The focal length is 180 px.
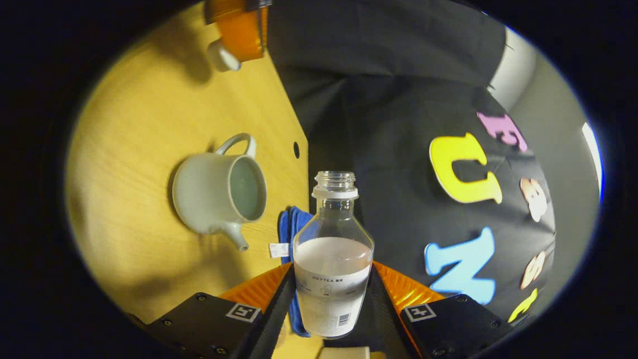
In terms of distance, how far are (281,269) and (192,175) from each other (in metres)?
0.10

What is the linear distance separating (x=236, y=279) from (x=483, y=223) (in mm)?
685

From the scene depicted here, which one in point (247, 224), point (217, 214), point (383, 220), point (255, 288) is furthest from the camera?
point (383, 220)

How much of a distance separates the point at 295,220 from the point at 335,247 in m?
0.28

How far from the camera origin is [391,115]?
0.62 m

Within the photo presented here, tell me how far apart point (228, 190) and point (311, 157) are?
55.5 centimetres

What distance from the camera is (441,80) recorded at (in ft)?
1.98

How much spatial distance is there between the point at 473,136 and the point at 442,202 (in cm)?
40.8

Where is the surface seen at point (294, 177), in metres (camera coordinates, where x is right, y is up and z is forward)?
(-0.070, 0.008, 0.503)

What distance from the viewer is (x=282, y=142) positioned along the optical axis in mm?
460

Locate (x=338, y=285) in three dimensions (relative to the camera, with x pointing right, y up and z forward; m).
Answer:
(0.010, -0.070, 0.087)

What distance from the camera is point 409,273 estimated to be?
39.3 cm

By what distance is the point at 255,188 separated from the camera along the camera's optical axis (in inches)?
5.94

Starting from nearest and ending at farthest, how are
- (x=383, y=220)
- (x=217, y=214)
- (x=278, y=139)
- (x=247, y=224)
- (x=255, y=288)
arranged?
(x=255, y=288) < (x=217, y=214) < (x=247, y=224) < (x=278, y=139) < (x=383, y=220)

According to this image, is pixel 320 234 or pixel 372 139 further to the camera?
pixel 372 139

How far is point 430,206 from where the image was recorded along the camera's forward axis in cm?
47.3

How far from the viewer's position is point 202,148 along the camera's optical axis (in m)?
0.17

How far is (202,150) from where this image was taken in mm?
164

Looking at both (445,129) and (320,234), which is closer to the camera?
(320,234)

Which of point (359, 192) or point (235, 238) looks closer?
point (235, 238)

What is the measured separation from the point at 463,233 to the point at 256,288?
593 mm

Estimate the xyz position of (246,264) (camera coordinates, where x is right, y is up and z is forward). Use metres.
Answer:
(-0.097, -0.123, 0.193)

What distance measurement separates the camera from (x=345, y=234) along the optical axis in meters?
0.10
